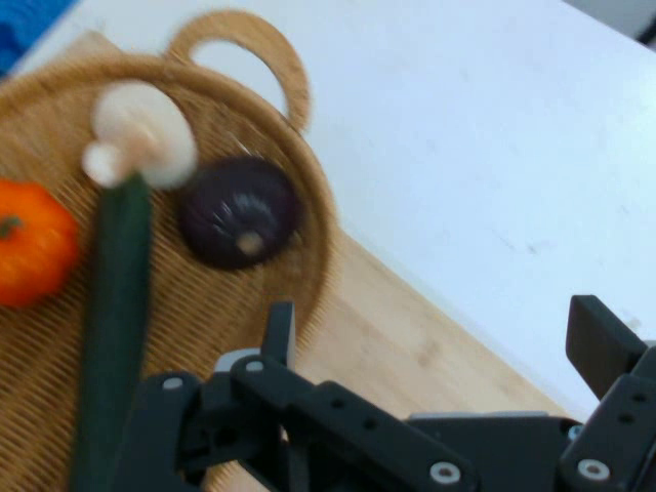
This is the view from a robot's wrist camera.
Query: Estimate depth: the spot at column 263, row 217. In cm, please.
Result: 39.8
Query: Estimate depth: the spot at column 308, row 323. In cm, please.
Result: 37.6
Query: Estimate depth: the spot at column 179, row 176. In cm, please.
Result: 43.0
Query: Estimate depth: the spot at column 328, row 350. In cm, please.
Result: 45.5
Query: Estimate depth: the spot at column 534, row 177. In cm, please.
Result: 54.2
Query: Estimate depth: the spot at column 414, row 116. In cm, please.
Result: 54.2
